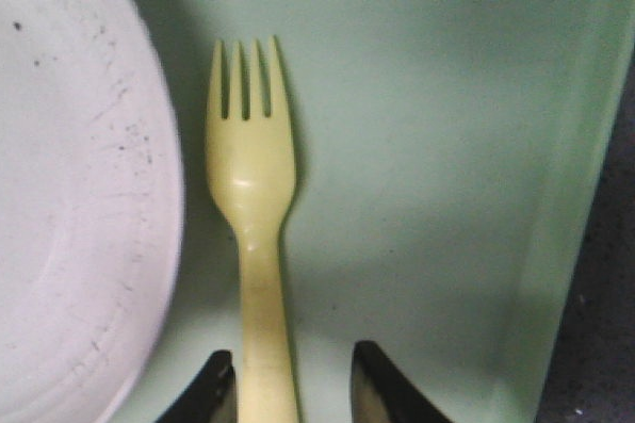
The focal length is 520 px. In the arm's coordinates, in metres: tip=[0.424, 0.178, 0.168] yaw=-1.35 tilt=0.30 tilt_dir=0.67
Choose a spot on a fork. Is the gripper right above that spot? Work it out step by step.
Fork: pixel (249, 148)
Going straight down, the gripper lands at: (324, 329)
Gap right in the image ≈ -0.020 m
Gap up in the image ≈ 0.057 m
Image right, in the arm's axes = (cos(yaw), sin(yaw)) = (cos(-1.35), sin(-1.35)) = (0.219, -0.976)
Image up, in the arm's axes = (-sin(yaw), cos(yaw)) = (0.976, 0.219)
Move = gap right × image right + gap up × image up = -0.020 × (0.219, -0.976) + 0.057 × (0.976, 0.219) = (0.051, 0.032) m
Goal = tip + move = (0.424, 0.178) + (0.051, 0.032) = (0.475, 0.210) m
Length of the move = √(0.051² + 0.032²) = 0.060 m
Lined up (within 0.02 m)? 0.060 ≥ 0.02, so no
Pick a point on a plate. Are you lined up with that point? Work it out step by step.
Plate: pixel (67, 181)
Going straight down, the gripper lands at: (324, 329)
Gap right in the image ≈ -0.076 m
Gap up in the image ≈ 0.048 m
Image right, in the arm's axes = (cos(yaw), sin(yaw)) = (cos(-1.35), sin(-1.35)) = (0.219, -0.976)
Image up, in the arm's axes = (-sin(yaw), cos(yaw)) = (0.976, 0.219)
Move = gap right × image right + gap up × image up = -0.076 × (0.219, -0.976) + 0.048 × (0.976, 0.219) = (0.030, 0.085) m
Goal = tip + move = (0.424, 0.178) + (0.030, 0.085) = (0.454, 0.263) m
Length of the move = √(0.030² + 0.085²) = 0.090 m
Lined up (within 0.02 m)? 0.090 ≥ 0.02, so no
